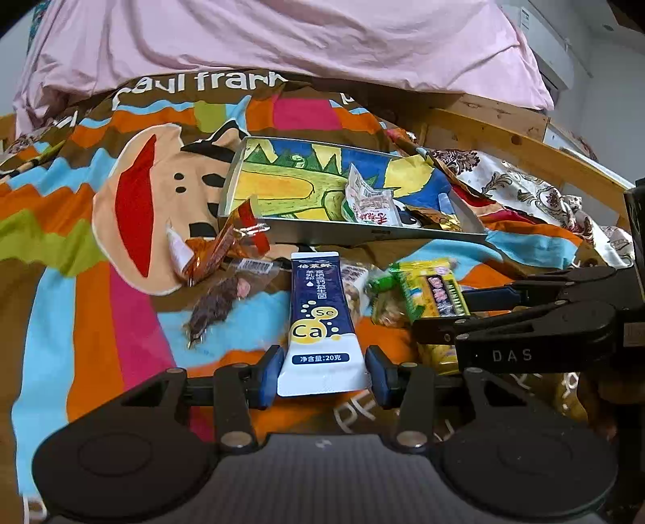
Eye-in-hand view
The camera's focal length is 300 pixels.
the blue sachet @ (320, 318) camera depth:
17.3 centimeters
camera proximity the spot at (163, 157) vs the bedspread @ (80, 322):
the bedspread @ (80, 322)
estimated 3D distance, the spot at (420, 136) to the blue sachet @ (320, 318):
79.6 centimeters
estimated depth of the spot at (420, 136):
77.0 centimeters
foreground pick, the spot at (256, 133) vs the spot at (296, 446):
the spot at (296, 446)
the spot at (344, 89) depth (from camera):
68.6 centimeters
